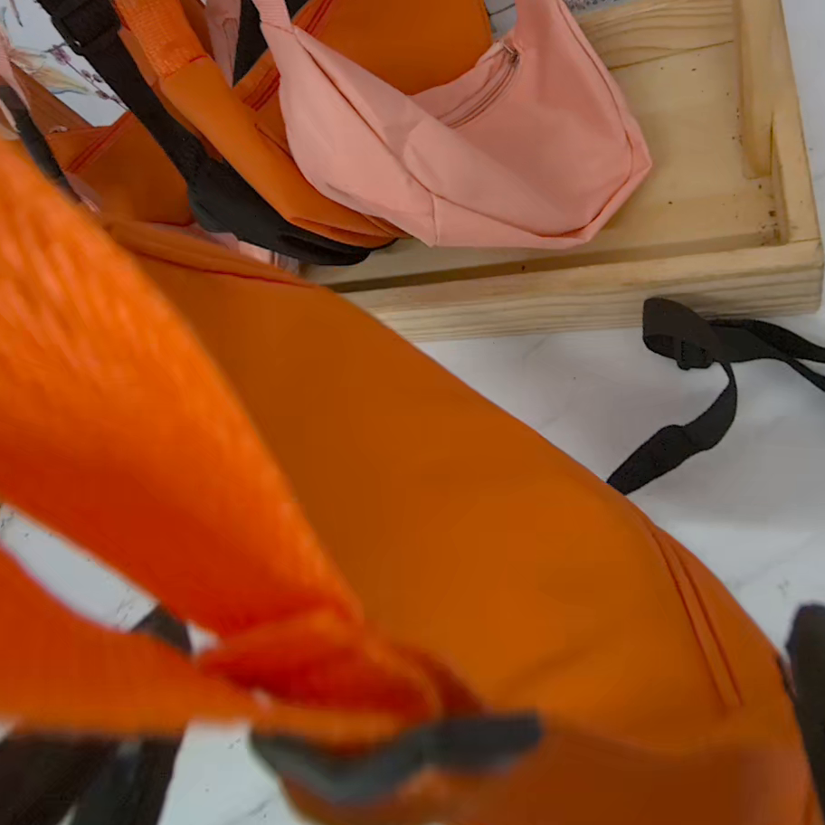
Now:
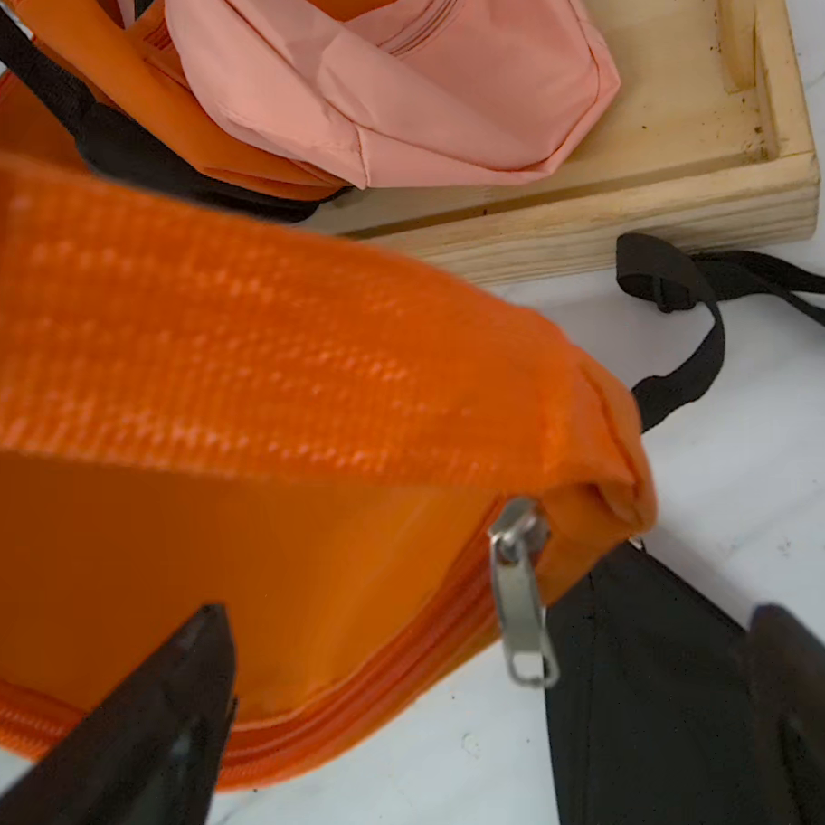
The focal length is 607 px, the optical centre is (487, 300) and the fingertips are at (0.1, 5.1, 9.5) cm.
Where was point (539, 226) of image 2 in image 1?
[575, 286]
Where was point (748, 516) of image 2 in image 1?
[752, 557]
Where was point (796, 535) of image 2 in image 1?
[794, 575]
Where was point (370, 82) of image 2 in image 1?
[445, 158]
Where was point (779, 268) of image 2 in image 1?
[787, 338]
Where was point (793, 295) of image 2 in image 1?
[799, 362]
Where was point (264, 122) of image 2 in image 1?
[359, 189]
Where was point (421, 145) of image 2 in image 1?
[482, 212]
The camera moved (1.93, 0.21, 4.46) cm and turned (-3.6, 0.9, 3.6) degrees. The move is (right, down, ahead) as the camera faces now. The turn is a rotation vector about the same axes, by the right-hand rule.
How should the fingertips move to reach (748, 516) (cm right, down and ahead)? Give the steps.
In image 1: (752, 557)
Lens distortion: small, but non-square pixels can throw off triangulation
Depth by eye ~ 28.3 cm
Right of the camera ~ 12.2 cm
Down from the camera ~ 9.4 cm
From the fingertips = (right, down, depth) - fingertips = (12.2, 9.4, 28.3) - (0.1, 5.1, 9.5) = (12.1, 4.3, 18.8) cm
Would the fingertips close on that exact spot? no
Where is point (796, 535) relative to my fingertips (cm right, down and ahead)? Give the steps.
In image 1: (794, 575)
Lens distortion: small, but non-square pixels can throw off triangulation
Depth by eye ~ 27.3 cm
Right of the camera ~ 14.0 cm
Down from the camera ~ 9.9 cm
From the fingertips = (right, down, depth) - fingertips = (14.0, 9.9, 27.3) - (0.1, 5.1, 9.5) = (13.9, 4.8, 17.8) cm
Would the fingertips close on that exact spot? no
